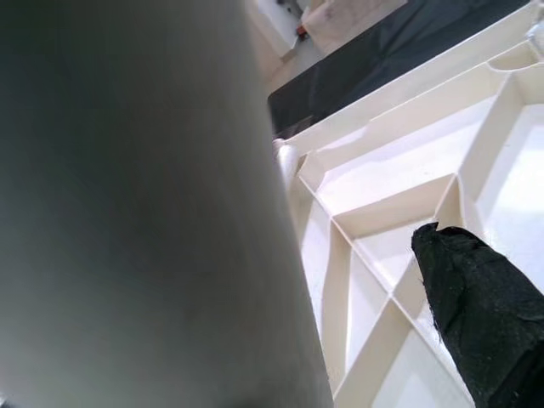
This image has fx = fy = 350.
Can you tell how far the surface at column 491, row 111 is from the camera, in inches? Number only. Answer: 8.5
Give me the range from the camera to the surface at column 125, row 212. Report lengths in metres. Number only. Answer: 0.068
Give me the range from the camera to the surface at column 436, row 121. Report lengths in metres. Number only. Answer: 0.276
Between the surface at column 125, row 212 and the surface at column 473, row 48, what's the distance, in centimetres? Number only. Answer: 26.0
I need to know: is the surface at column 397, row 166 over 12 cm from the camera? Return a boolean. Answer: True
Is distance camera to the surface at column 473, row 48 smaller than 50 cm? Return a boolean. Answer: True
